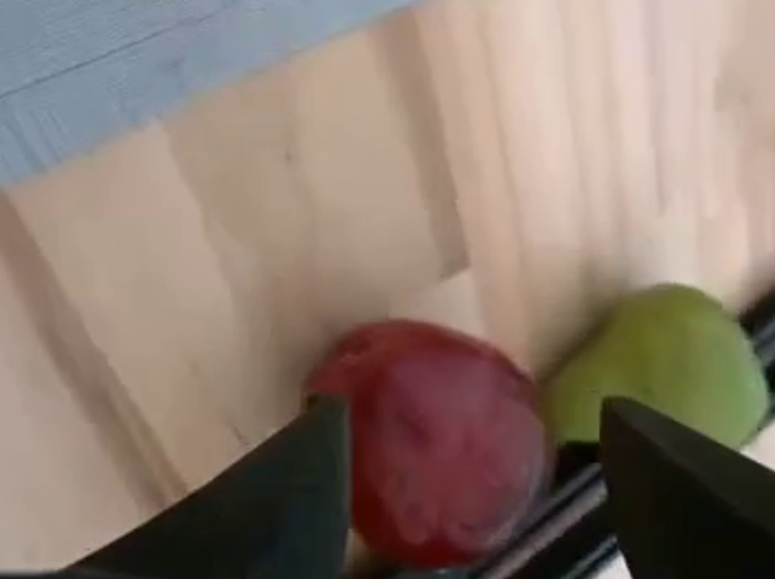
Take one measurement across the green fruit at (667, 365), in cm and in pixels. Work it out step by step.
Actual size ≈ 8.7 cm
Edge pixels: (558, 364), (763, 367)
Apparent size = sqrt((763 - 558)^2 + (367 - 364)^2) = 205 px
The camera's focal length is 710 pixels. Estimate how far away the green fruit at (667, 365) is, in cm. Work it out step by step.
Distance = focal length * actual size / apparent size = 710 * 8.7 / 205 = 30.1 cm
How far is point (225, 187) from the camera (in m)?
0.214
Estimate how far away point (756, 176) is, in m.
0.378
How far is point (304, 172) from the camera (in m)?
0.227
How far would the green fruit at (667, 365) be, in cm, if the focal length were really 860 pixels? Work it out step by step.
Distance = focal length * actual size / apparent size = 860 * 8.7 / 205 = 36.5 cm
